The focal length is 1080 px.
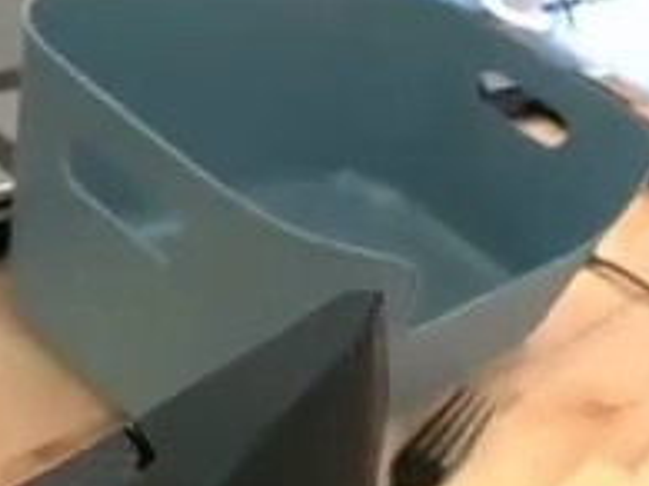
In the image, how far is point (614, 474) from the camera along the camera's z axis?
0.472 m

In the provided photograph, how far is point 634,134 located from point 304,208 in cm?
17.0

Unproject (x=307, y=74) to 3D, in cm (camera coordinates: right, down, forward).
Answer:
(-0.7, -8.3, 54.3)

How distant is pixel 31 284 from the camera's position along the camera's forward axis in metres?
0.429

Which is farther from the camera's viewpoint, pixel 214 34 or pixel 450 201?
pixel 450 201

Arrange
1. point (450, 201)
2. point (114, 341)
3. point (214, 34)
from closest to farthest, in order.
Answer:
point (114, 341)
point (214, 34)
point (450, 201)

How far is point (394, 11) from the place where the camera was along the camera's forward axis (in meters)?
0.560

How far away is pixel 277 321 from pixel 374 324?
248 millimetres

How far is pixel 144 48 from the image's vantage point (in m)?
0.458

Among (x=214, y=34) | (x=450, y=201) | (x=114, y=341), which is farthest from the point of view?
(x=450, y=201)

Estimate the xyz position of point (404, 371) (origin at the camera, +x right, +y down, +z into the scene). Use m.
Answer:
(0.031, 0.047, 0.408)

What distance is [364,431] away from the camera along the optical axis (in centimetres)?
9.9

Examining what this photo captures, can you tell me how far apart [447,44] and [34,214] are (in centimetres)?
24.7

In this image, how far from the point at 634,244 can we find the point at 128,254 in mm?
393

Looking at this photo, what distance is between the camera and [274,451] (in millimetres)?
78

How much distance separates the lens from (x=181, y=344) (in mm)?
377

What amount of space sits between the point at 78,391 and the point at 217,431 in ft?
1.164

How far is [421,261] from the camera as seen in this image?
0.568 m

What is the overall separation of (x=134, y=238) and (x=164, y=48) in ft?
0.396

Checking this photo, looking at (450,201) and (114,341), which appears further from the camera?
(450,201)

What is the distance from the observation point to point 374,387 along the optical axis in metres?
0.100

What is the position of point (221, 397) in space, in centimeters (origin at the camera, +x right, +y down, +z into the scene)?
(-0.7, 1.1, 8.4)
